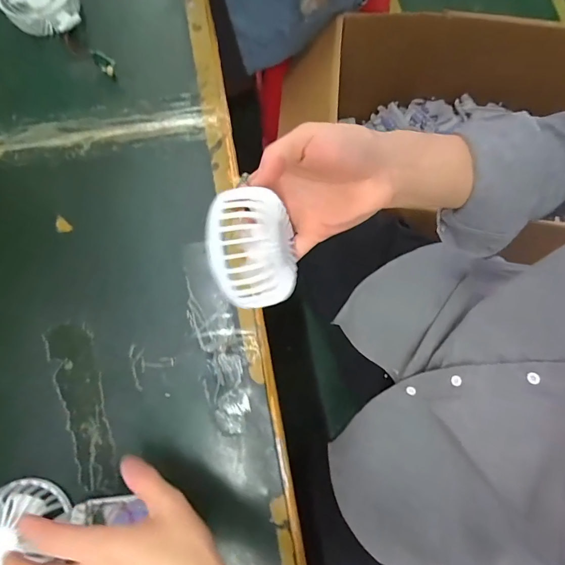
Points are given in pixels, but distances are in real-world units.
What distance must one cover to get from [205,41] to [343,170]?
33.1 centimetres

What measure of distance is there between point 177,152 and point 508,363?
1.387ft

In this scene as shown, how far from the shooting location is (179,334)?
379mm

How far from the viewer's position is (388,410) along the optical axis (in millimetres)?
450

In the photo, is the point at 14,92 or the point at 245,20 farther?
the point at 245,20

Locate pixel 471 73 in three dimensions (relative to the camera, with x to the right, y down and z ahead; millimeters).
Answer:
(423, -470, 825)

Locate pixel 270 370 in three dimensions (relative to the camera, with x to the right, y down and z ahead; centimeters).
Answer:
(-1.2, 9.0, 37.5)

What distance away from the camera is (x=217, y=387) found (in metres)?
0.367

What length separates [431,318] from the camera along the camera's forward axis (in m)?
0.457

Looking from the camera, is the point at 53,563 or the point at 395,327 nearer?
the point at 53,563

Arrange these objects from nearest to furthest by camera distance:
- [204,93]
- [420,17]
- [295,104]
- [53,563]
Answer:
[53,563]
[204,93]
[420,17]
[295,104]

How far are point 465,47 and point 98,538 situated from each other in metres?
0.991

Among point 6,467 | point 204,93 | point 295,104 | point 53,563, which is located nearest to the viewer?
point 53,563

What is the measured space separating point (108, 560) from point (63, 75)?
0.501m

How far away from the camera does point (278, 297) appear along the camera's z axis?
275mm

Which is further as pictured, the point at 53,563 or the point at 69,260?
the point at 69,260

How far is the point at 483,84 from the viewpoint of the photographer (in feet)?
2.763

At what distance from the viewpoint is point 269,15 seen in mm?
713

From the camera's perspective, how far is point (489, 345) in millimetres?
391

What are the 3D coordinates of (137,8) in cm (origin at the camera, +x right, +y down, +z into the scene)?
(-21.7, -40.9, 54.8)

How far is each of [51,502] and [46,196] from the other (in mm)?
306

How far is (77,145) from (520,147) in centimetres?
44.6

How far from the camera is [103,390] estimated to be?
1.192 feet
